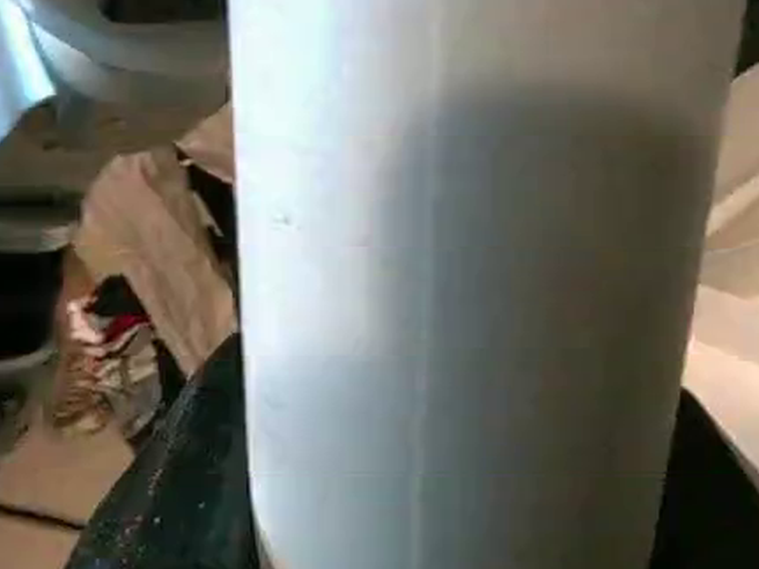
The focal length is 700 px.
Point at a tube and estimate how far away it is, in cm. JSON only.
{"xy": [481, 323], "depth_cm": 5.3}
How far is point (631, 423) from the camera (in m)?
0.059
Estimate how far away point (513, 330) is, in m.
0.053
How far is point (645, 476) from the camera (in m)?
0.063
